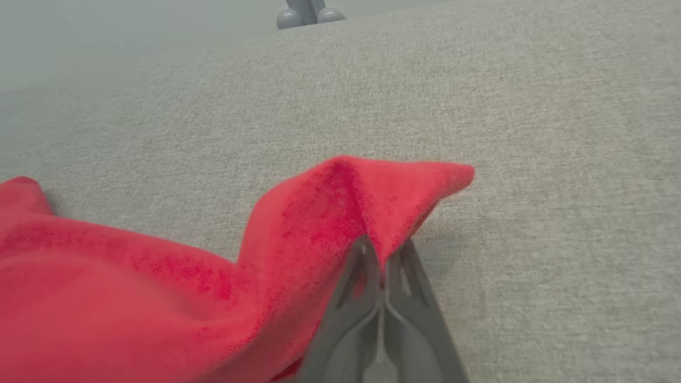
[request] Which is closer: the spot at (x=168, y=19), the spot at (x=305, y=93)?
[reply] the spot at (x=305, y=93)
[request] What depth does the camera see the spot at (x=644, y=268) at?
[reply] 4.6 inches
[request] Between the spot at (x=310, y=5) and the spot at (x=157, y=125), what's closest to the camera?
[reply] the spot at (x=157, y=125)
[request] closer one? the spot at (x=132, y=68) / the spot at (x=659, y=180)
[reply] the spot at (x=659, y=180)
